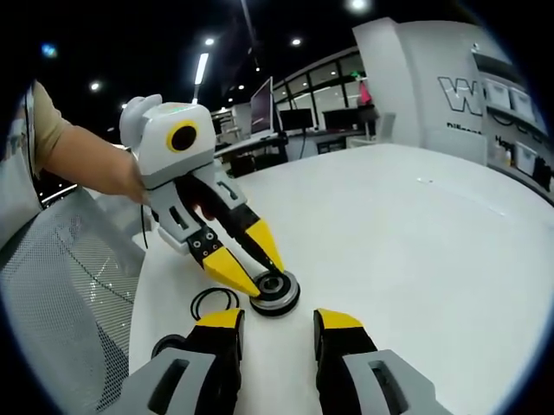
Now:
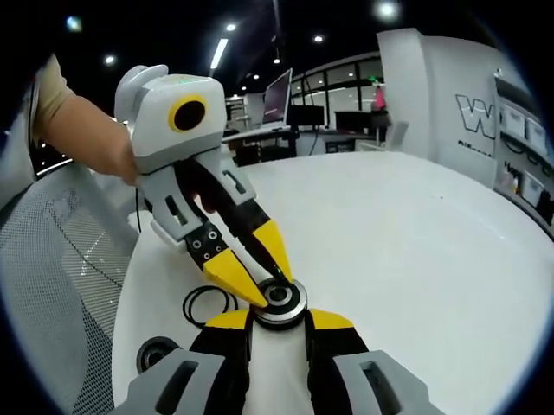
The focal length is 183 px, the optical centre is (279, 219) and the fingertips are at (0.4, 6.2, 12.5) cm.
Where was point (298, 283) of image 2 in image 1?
[289, 273]
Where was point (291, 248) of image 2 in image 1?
[283, 245]
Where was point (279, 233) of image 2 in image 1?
[269, 230]
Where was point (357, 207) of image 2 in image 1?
[347, 201]
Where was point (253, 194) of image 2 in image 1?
[244, 200]
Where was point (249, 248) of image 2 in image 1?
[245, 246]
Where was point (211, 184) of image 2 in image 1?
[208, 194]
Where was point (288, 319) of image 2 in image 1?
[281, 304]
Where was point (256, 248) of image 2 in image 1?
[250, 245]
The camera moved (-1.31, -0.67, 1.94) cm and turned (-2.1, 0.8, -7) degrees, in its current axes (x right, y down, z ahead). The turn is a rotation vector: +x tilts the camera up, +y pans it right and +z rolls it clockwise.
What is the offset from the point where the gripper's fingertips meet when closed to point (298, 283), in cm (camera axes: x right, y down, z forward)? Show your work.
Same point in image 1: (289, 273)
Lens distortion: small
Corrected for the turn = (289, 273) rotated by (2.1, -0.8, 7) degrees = (280, 266)
Shift in x = 280 − 298 = -18 px
Pixels from centre = 280 − 279 = 1 px
Depth = (focal length × move right − pixels from centre × move ahead) / shift = (183 × (-1.31) − 1 × 1.94) / (-18) = (-239.73 − 1.94) / (-18) = -241.67 / (-18) = 13.4 cm
Right of the camera ≈ 1.5 cm
Down from the camera ≈ 4.9 cm
From the fingertips = (right, down, depth) − fingertips = (1.5, 4.9, 13.4) − (0.4, 6.2, 12.5) = (1.1, -1.3, 0.9) cm
Between the fingers? maybe
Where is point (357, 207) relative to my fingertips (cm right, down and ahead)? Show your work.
Same point in image 1: (347, 201)
Lens distortion: too large to triangulate
Depth by eye ≈ 27.8 cm
Right of the camera ≈ 12.8 cm
Down from the camera ≈ -2.0 cm
From the fingertips = (right, down, depth) − fingertips = (12.8, -2.0, 27.8) − (0.4, 6.2, 12.5) = (12.4, -8.2, 15.3) cm
Between the fingers? no
